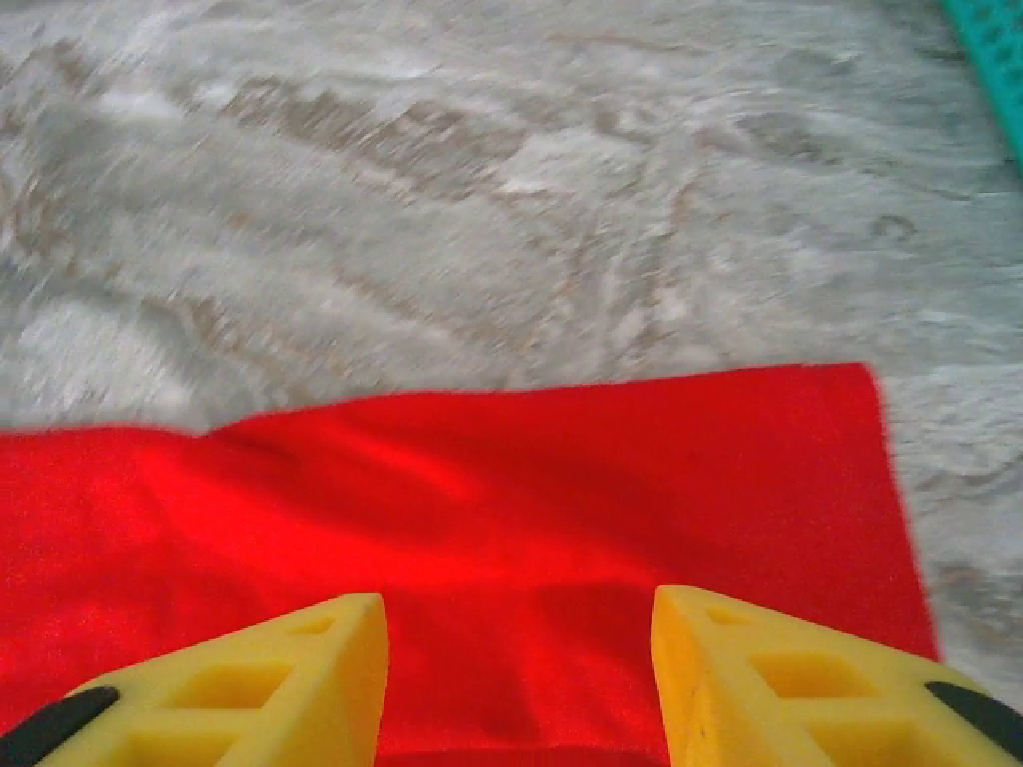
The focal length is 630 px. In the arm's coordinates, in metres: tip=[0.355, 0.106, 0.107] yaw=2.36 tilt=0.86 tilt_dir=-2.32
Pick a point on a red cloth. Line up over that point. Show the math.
Red cloth: at (517, 523)
Where the gripper would land: (533, 636)
Gap right in the image: about -0.004 m
Gap up in the image: about 0.031 m
Image right, in the arm's axes = (cos(yaw), sin(yaw)) = (cos(2.36), sin(2.36)) = (-0.710, 0.704)
Image up, in the arm's axes = (-sin(yaw), cos(yaw)) = (-0.704, -0.710)
Move = gap right * image right + gap up * image up = -0.004 * (-0.710, 0.704) + 0.031 * (-0.704, -0.710) = (-0.019, -0.025) m
New position = tip + move = (0.355, 0.106) + (-0.019, -0.025) = (0.336, 0.081) m
Length of the move = sqrt((-0.019)^2 + (-0.025)^2) = 0.031 m
Lined up to begin with (within 0.02 m)? 0.031 >= 0.02, so no
